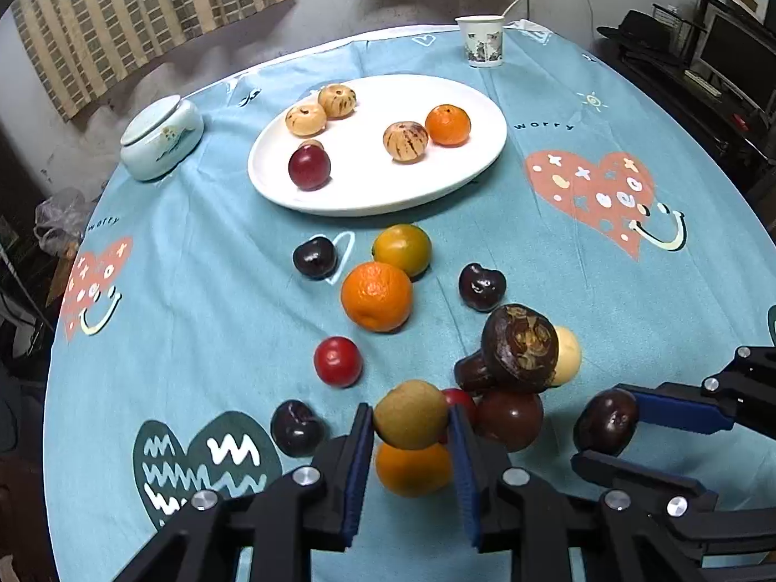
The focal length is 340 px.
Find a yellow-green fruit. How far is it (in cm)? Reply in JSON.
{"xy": [404, 247], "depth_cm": 22.2}
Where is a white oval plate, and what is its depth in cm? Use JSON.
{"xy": [368, 182], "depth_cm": 28.5}
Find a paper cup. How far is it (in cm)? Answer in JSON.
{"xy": [481, 52], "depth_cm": 37.1}
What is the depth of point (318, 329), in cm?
23.2
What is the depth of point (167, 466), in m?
0.19
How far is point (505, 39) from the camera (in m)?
0.43
